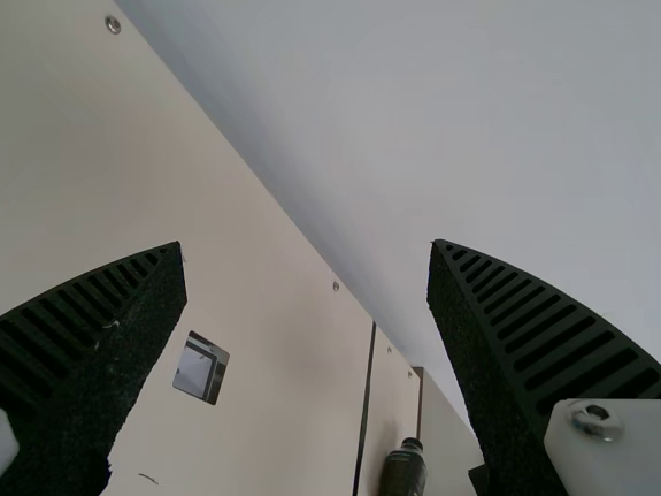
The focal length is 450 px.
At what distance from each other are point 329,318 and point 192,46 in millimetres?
388

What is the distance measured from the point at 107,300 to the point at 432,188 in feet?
1.553

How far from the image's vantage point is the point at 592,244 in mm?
552

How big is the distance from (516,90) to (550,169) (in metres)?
0.110

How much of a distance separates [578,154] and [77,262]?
18.44 inches

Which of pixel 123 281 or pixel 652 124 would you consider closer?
pixel 123 281

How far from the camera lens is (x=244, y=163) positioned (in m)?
0.496

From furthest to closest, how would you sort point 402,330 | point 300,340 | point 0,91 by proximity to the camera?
point 402,330 > point 300,340 > point 0,91

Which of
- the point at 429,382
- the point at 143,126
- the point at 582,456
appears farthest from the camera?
the point at 429,382

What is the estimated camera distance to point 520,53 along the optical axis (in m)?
0.385

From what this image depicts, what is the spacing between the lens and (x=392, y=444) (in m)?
0.827

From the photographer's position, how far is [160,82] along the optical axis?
0.394 metres

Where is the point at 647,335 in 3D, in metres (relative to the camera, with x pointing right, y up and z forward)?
(0.495, -0.136, 0.692)

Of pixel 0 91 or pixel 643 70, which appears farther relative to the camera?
pixel 643 70

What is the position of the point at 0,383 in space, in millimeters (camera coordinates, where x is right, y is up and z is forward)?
(-56, -23, 75)

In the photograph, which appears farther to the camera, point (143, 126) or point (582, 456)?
point (143, 126)

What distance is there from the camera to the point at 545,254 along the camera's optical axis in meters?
0.585

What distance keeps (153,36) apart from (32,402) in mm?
428

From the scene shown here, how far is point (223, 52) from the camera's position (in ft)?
1.406

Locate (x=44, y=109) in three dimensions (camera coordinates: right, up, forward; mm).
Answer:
(-193, 93, 299)

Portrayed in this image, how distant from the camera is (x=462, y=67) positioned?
40.5 cm

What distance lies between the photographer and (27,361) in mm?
80

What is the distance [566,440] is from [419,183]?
48.4cm
